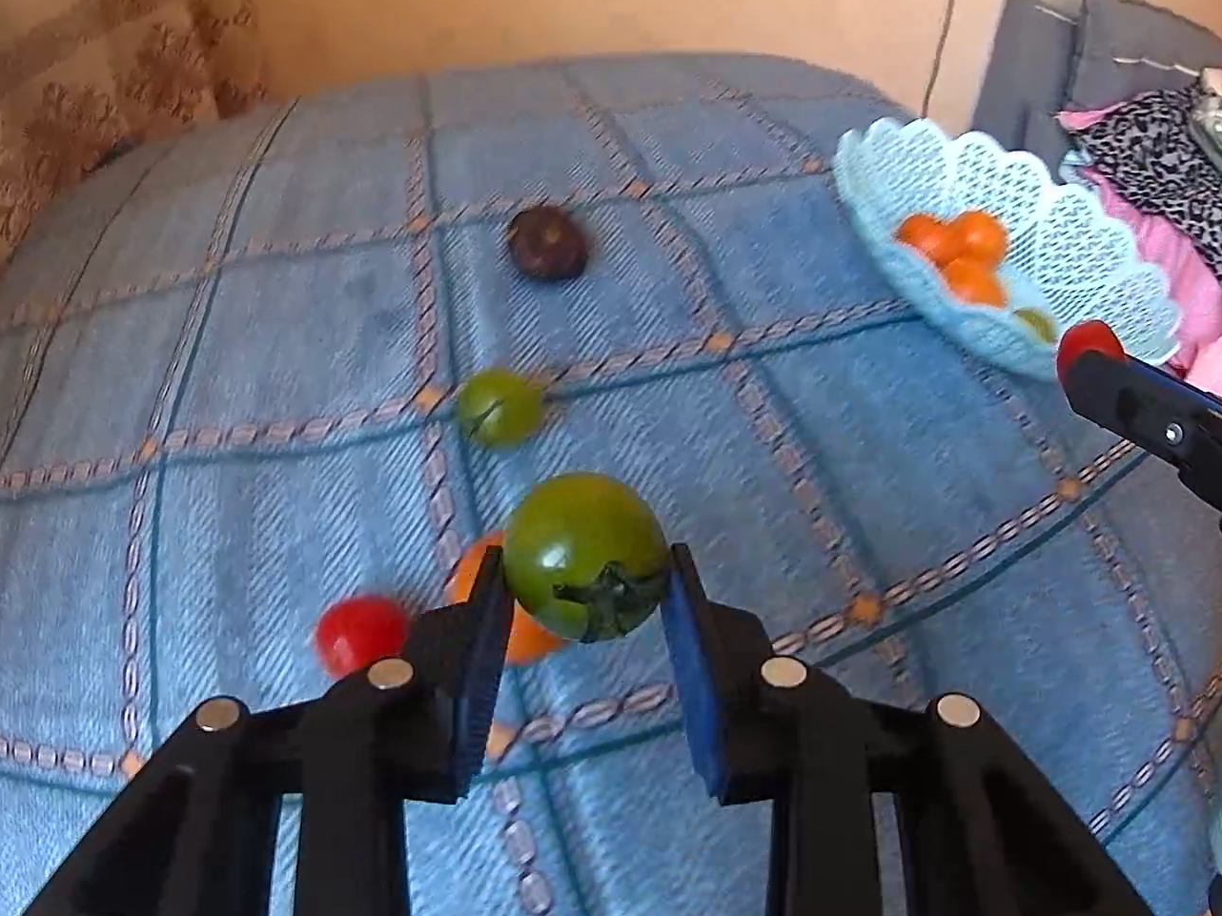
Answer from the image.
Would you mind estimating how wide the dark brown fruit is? 1.5 in
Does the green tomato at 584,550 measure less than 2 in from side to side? yes
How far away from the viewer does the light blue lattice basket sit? 10.6 in
